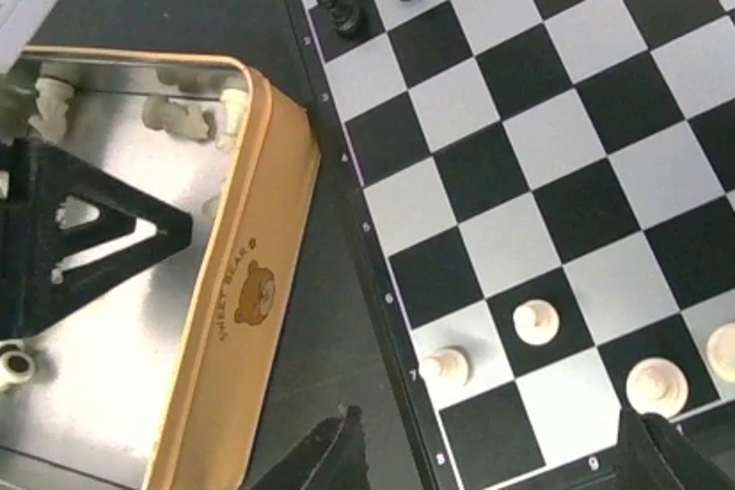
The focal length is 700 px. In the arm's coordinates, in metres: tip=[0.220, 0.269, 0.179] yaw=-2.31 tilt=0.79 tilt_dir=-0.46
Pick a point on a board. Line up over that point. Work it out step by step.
Board: at (707, 119)
Where the gripper would land: (610, 433)
Offset right in the picture ≈ 0.043 m
Offset up in the picture ≈ 0.109 m
Picture right, in the arm's axes = (cos(yaw), sin(yaw)) = (cos(-2.31), sin(-2.31)) = (-0.674, -0.739)
Picture up, in the arm's axes = (-sin(yaw), cos(yaw)) = (0.739, -0.674)
Move = offset right · picture right + offset up · picture up = 0.043 · (-0.674, -0.739) + 0.109 · (0.739, -0.674) = (0.052, -0.105) m
Target = tip + move = (0.220, 0.269) + (0.052, -0.105) = (0.272, 0.164) m
Length of the move = √(0.052² + (-0.105)²) = 0.117 m
Lined up before the move (within 0.02 m)? 0.117 ≥ 0.02, so no
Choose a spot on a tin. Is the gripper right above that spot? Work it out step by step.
Tin: at (238, 316)
Where the gripper would land: (610, 433)
Offset right in the picture ≈ -0.141 m
Offset up in the picture ≈ 0.043 m
Picture right, in the arm's axes = (cos(yaw), sin(yaw)) = (cos(-2.31), sin(-2.31)) = (-0.674, -0.739)
Picture up, in the arm's axes = (-sin(yaw), cos(yaw)) = (0.739, -0.674)
Move = offset right · picture right + offset up · picture up = -0.141 · (-0.674, -0.739) + 0.043 · (0.739, -0.674) = (0.127, 0.075) m
Target = tip + move = (0.220, 0.269) + (0.127, 0.075) = (0.347, 0.344) m
Length of the move = √(0.127² + 0.075²) = 0.147 m
Lined up (within 0.02 m)? 0.147 ≥ 0.02, so no
